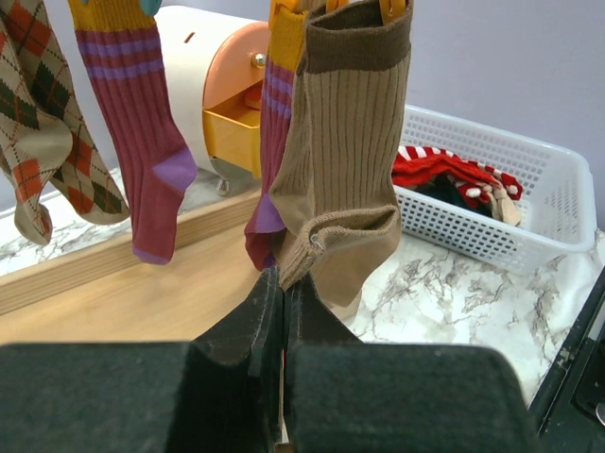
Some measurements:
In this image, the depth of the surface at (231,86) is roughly 51.8 centimeters.
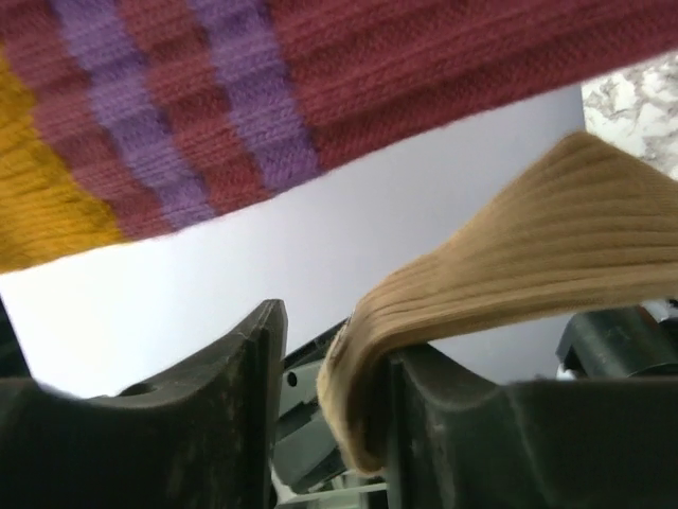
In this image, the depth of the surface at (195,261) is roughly 63.1 centimeters.
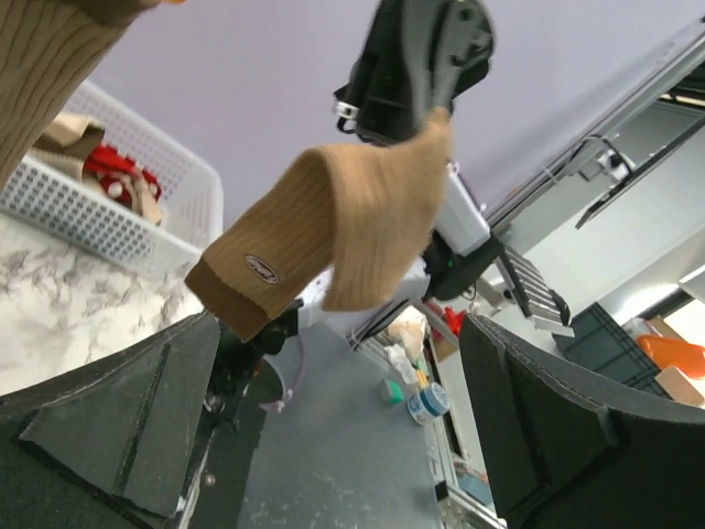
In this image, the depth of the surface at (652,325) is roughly 252.2 centimeters.
